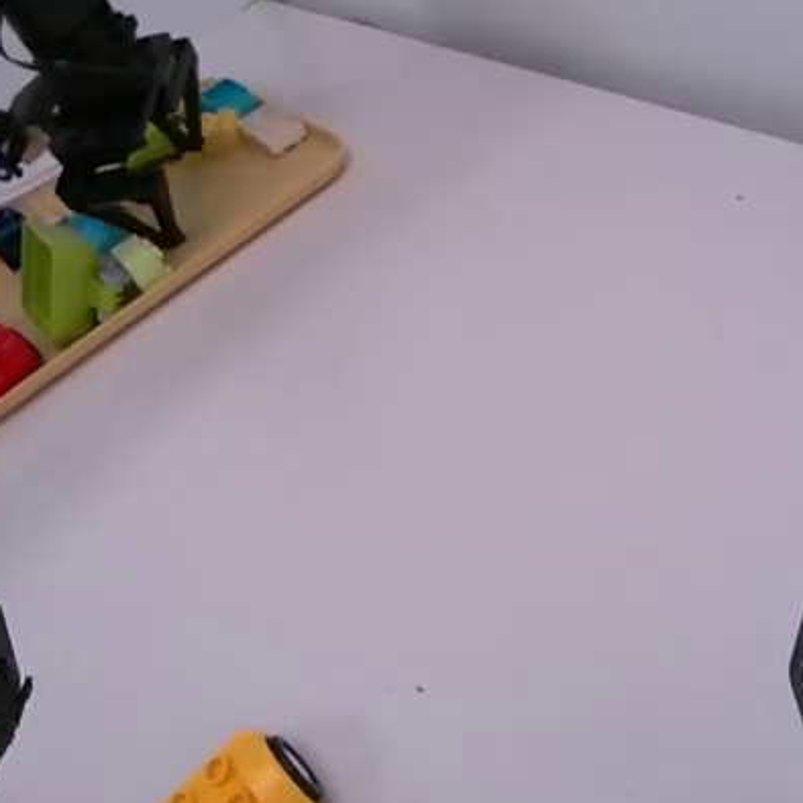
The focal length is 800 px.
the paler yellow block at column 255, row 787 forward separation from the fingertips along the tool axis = 4.0 inches
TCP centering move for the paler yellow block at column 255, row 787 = Left: 1.9 inches, then down: 6.8 inches
